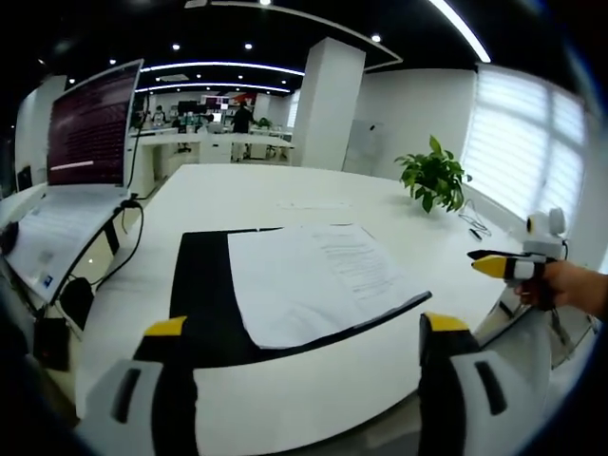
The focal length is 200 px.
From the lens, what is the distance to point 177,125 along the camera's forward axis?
421.8 centimetres

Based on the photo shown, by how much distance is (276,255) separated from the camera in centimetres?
40.0

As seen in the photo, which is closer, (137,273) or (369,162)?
(137,273)

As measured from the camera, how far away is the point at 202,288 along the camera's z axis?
28.9 centimetres

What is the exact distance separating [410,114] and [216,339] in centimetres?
346.2

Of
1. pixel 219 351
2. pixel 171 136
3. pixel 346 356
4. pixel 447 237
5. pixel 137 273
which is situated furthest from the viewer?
pixel 171 136

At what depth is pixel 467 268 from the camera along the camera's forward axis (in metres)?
0.482

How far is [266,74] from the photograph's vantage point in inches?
195.54

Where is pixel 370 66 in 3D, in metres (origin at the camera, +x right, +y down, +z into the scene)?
(1.322, -3.269, 2.901)

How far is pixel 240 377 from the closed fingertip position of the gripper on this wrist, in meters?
0.159

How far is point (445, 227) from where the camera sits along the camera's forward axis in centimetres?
76.4

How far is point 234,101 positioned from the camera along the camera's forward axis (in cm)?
582.3

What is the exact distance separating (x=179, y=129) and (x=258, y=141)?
3.853 metres

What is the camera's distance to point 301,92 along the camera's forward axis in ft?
9.038

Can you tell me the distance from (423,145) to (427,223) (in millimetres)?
2313

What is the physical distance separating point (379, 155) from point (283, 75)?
4.541m

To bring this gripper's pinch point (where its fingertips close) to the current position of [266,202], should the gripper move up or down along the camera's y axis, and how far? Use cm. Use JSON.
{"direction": "up", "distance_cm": 13.8}

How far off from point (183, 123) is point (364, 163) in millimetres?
4917

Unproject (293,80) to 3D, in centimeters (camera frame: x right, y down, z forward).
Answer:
(-42.3, -495.0, 539.1)

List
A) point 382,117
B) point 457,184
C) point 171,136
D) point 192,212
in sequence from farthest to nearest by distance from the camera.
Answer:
1. point 382,117
2. point 171,136
3. point 457,184
4. point 192,212

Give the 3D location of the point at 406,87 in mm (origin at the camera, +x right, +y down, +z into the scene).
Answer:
(1700, -2363, 2452)

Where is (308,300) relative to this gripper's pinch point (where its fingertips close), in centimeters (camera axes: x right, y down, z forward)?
(0.1, 5.9, 19.0)

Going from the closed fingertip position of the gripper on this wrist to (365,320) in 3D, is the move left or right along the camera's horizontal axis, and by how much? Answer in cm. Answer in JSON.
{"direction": "right", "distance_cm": 9.0}

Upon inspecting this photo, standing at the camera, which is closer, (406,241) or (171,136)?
(406,241)

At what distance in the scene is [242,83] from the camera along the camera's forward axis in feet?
17.207

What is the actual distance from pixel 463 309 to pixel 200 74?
7.305 m

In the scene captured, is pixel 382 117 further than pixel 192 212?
Yes
